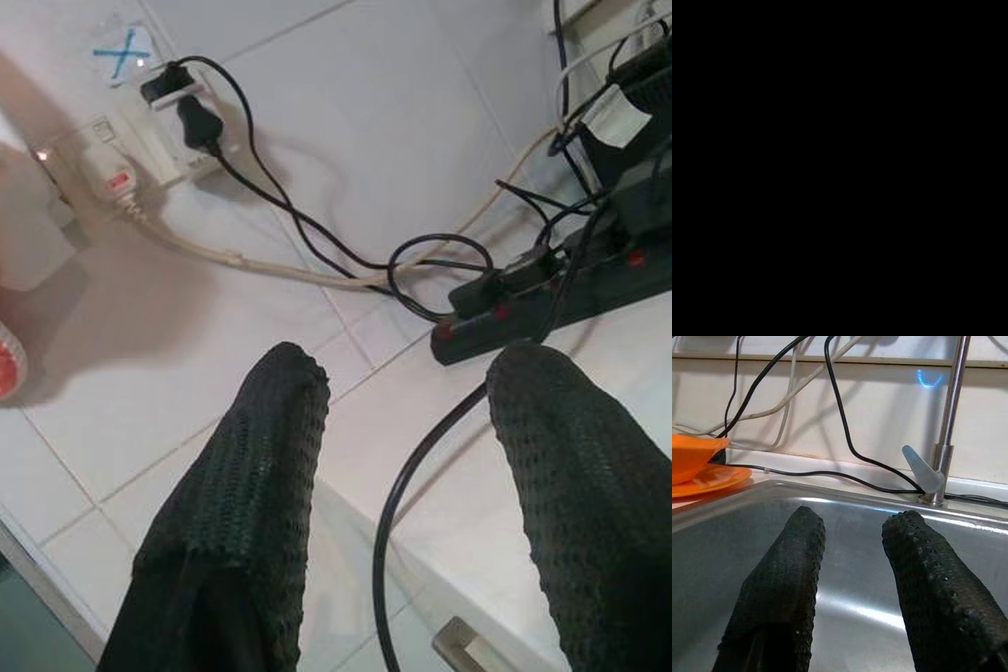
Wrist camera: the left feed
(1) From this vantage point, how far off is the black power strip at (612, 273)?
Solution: Looks like 386 millimetres.
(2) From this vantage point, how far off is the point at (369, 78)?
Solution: Looks like 626 millimetres.
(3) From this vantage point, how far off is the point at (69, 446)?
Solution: Looks like 516 millimetres.
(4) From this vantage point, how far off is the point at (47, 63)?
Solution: Looks like 515 millimetres.
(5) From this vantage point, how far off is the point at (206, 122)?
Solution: Looks like 493 millimetres.
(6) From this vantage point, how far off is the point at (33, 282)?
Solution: Looks like 463 millimetres.
